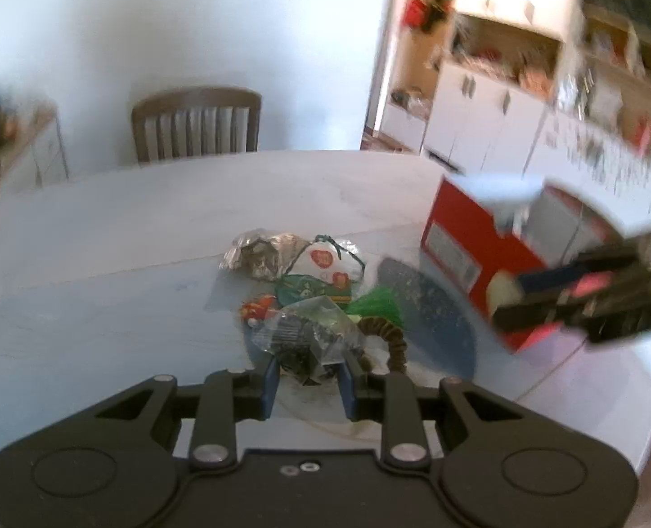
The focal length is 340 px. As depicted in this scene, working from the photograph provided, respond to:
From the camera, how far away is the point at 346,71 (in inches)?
46.33

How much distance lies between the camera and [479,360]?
0.299m

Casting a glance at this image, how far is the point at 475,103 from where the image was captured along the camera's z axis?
192.4 centimetres

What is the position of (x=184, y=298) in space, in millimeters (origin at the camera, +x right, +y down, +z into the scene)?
(-139, 33, 309)

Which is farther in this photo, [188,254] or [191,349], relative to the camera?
[188,254]

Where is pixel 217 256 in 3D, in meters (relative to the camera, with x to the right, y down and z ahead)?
(-0.124, -0.009, 0.369)

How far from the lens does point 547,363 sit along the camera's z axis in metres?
0.302

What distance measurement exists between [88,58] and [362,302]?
43.91 inches

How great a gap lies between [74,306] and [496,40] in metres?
2.768

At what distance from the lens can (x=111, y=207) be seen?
430mm

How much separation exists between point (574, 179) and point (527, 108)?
1.692ft

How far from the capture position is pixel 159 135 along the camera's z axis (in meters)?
0.917

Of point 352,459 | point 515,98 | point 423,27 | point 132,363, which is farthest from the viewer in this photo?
point 423,27

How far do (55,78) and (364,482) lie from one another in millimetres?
1257

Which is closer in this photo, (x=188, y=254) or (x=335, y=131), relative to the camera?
(x=188, y=254)

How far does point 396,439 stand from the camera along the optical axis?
6.4cm

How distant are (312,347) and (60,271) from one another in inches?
14.64

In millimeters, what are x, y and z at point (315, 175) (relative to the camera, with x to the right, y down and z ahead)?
(-16, -148, 548)

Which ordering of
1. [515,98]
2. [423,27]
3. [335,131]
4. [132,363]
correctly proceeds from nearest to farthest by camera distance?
[132,363] < [335,131] < [515,98] < [423,27]

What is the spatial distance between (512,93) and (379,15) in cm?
113.6

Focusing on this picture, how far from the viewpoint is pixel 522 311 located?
0.432 feet

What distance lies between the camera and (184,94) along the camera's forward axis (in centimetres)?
87.5
